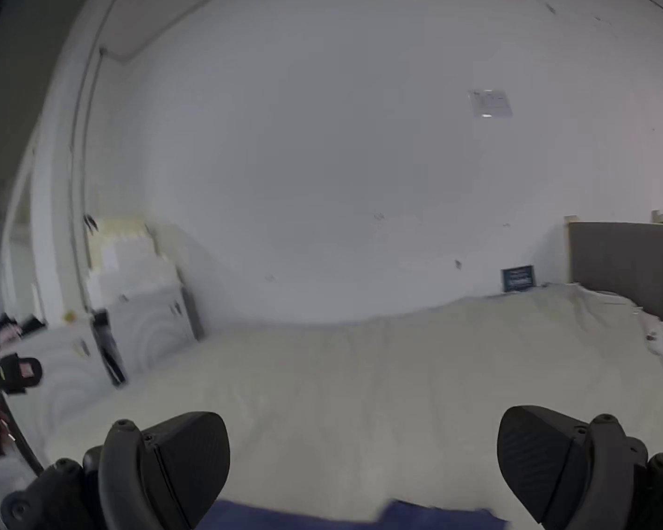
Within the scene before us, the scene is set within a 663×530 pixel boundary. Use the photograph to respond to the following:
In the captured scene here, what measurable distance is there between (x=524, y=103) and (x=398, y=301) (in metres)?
1.274

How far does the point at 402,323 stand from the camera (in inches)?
41.60

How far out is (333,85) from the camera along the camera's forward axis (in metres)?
1.226

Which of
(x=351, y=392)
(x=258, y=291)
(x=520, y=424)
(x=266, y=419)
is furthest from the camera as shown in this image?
(x=258, y=291)

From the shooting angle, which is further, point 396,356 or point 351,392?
point 396,356

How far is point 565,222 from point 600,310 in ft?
1.977

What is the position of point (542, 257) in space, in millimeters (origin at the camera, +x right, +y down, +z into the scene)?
(1058, -56, 1054)

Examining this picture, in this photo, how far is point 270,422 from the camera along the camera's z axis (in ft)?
1.862

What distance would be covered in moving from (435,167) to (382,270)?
1.868 feet

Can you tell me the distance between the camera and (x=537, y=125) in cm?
97.1

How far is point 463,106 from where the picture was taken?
1.072 m

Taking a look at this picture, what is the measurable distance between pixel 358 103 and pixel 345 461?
56.85 inches

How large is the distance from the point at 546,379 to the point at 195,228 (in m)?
1.833

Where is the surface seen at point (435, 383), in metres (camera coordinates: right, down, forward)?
(0.253, 0.294, 0.580)

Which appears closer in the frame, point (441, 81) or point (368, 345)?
point (368, 345)

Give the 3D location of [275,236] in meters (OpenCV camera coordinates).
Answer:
(-0.305, -0.156, 1.419)

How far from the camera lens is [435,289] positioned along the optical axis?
122.7 centimetres

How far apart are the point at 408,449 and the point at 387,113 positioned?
1364 millimetres

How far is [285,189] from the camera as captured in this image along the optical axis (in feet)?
4.497

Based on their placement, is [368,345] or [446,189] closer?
[368,345]

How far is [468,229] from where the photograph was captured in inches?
45.39

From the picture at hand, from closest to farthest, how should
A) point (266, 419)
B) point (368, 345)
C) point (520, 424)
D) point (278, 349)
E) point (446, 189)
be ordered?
point (520, 424)
point (266, 419)
point (368, 345)
point (278, 349)
point (446, 189)

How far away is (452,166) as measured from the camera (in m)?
1.135
